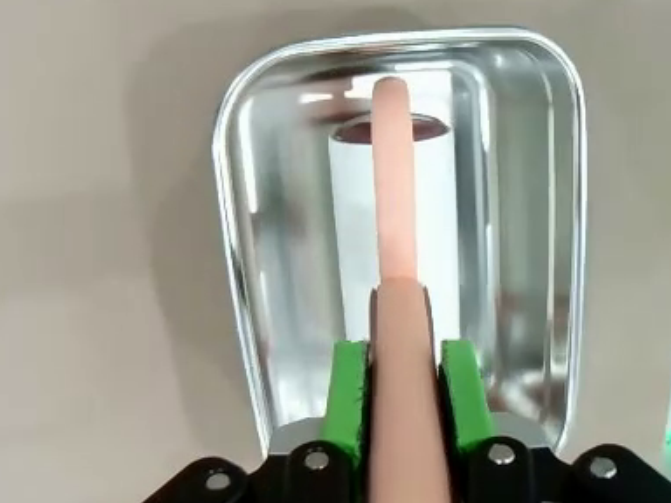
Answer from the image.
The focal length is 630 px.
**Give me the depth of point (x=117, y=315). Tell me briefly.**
Roughly 9.5 in from the viewpoint.

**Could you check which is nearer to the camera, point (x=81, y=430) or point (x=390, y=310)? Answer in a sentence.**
It's point (x=390, y=310).

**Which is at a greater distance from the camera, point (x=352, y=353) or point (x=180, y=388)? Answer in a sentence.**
That's point (x=180, y=388).

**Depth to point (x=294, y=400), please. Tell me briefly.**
About 10.3 in.

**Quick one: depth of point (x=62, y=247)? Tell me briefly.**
Roughly 9.0 in from the viewpoint.

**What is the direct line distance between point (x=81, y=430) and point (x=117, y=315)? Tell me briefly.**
About 2.3 in.

